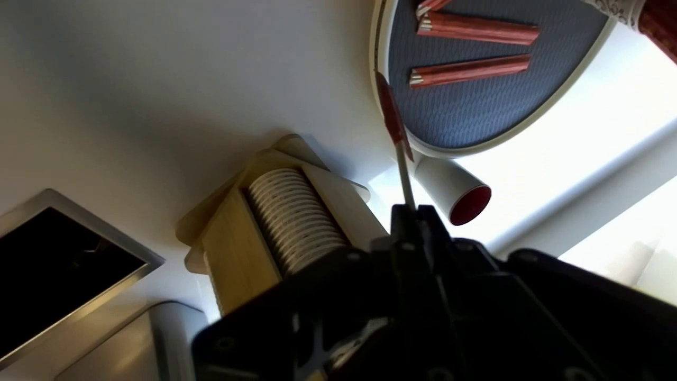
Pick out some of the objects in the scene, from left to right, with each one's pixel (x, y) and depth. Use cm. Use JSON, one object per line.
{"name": "white paper cup", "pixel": [458, 193], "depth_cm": 60.3}
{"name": "round gray tray", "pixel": [458, 119], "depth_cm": 61.7}

